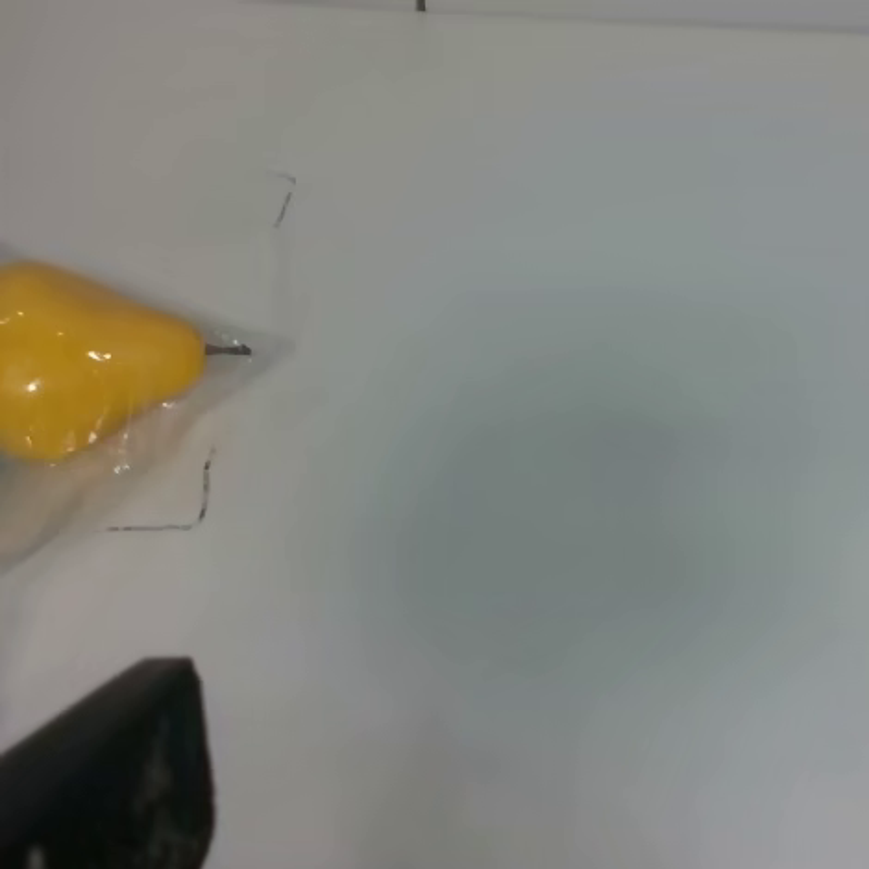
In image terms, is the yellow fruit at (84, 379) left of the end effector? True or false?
True

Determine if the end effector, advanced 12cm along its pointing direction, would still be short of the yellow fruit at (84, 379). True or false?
True

